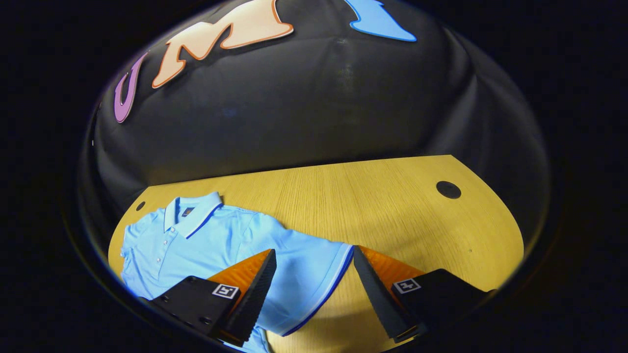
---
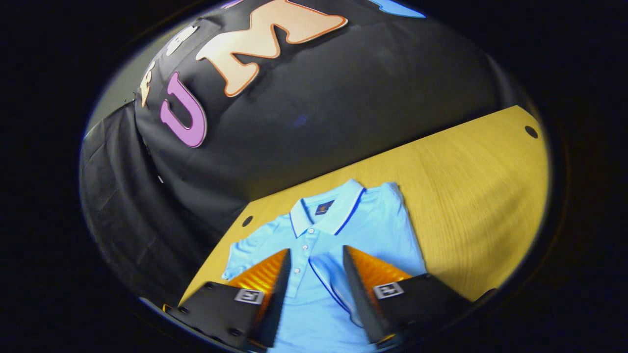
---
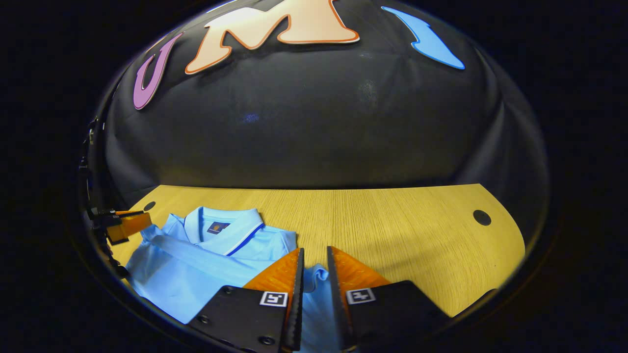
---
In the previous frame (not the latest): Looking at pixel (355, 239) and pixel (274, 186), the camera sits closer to pixel (355, 239).
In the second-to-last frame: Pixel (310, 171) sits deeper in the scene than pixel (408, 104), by 0.190m.
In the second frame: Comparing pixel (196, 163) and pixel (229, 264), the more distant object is pixel (196, 163).
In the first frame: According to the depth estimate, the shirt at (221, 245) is 0.182m from the camera.
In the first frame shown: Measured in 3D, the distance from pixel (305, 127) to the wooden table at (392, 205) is 0.234m.
